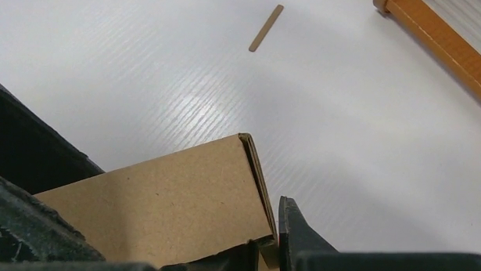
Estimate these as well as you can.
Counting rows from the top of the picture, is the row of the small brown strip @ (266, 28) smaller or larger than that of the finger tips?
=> smaller
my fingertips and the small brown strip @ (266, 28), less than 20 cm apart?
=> yes
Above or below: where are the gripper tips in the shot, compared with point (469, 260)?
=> above
